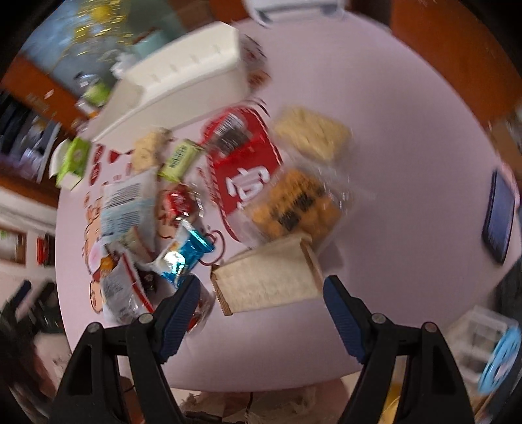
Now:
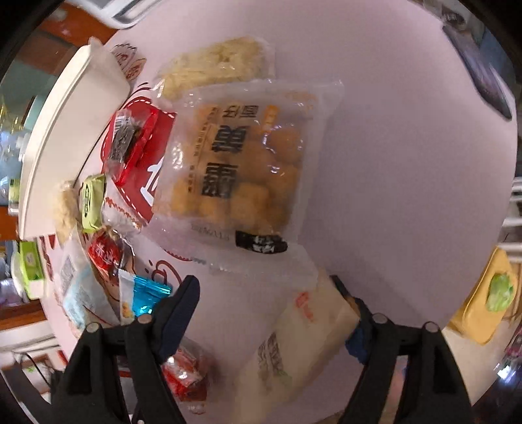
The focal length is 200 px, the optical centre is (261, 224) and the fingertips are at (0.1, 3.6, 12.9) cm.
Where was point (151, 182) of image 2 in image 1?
[237, 179]
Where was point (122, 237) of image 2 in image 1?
[197, 200]
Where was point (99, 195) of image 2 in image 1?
[190, 159]
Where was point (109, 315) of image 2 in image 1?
[148, 241]
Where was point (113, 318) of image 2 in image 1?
[150, 246]
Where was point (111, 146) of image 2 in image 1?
[219, 135]
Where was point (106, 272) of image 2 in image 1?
[173, 215]
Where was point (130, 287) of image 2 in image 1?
[185, 235]
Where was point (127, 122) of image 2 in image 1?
[240, 127]
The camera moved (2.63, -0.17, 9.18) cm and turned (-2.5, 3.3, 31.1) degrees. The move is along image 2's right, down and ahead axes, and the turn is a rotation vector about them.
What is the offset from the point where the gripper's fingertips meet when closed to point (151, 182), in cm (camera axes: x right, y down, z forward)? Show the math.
Match in image 1: (237, 179)
Lens distortion: too large to triangulate
Depth by eye: about 15.6 cm
Right of the camera: about -9.9 cm
Down from the camera: about -3.8 cm
From the fingertips = (right, down, depth) - fingertips = (-9.9, -3.8, 15.6) - (0.1, 3.6, 12.9) = (-10.0, -7.4, 2.7) cm
Between the fingers? no
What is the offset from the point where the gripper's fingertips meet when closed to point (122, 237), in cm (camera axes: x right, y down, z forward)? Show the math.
Match in image 1: (197, 200)
Lens distortion: too large to triangulate
Depth by eye: about 15.1 cm
Right of the camera: about -12.8 cm
Down from the camera: about 1.2 cm
From the fingertips = (right, down, depth) - fingertips = (-12.8, 1.2, 15.1) - (0.1, 3.6, 12.9) = (-12.9, -2.4, 2.2) cm
Between the fingers? no
